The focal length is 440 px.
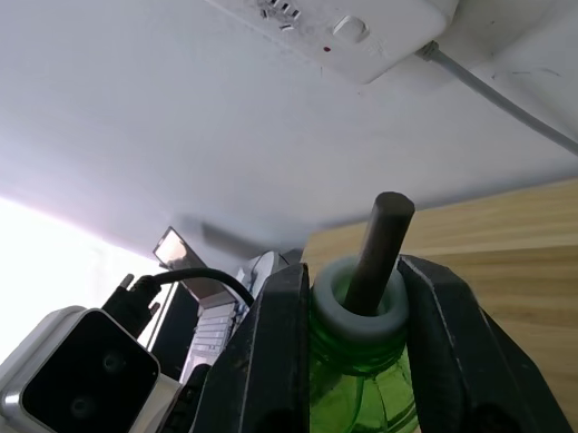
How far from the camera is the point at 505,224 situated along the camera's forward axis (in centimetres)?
35.3

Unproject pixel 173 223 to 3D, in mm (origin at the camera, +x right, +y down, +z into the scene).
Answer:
(-239, 16, 916)

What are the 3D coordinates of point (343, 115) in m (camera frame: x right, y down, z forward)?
(0.047, -0.086, 0.371)

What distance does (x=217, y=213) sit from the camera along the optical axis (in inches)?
30.85

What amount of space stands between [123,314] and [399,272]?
0.134 meters

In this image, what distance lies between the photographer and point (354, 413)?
94 millimetres

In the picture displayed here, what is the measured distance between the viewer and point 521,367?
63mm

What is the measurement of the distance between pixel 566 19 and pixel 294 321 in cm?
22.3

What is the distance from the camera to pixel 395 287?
0.288ft

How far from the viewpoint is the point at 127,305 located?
18.8cm

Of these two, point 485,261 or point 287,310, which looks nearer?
point 287,310

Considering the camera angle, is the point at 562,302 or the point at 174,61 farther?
the point at 174,61

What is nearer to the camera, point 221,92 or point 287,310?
point 287,310

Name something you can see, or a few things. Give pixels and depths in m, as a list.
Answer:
- dark wick (388, 235): 0.075 m

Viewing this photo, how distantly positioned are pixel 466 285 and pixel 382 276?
0.050ft

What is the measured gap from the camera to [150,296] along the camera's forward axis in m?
0.197

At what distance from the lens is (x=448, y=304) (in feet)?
0.236

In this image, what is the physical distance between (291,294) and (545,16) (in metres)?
0.214
